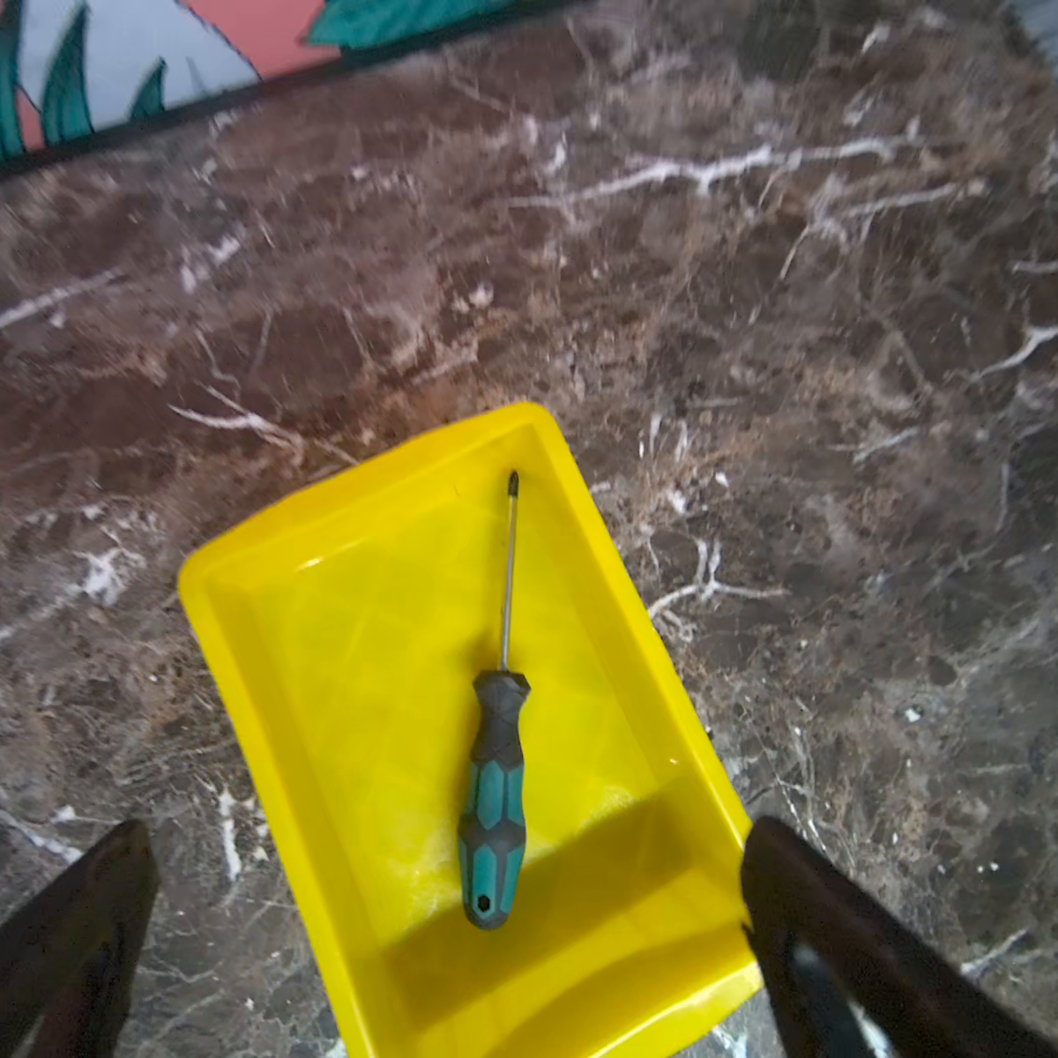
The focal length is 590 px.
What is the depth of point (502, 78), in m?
0.403
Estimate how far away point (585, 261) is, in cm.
37.9
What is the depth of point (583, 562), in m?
0.277
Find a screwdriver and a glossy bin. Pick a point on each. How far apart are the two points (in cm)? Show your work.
Screwdriver: at (494, 821), depth ~ 27.8 cm
Glossy bin: at (341, 600), depth ~ 32.0 cm
Offset across the image ~ 12.1 cm
Depth offset = 32.0 - 27.8 = 4.2 cm
Total distance = sqrt(offset across the image**2 + depth offset**2) = sqrt(12.1**2 + 4.2**2) = 12.8 cm
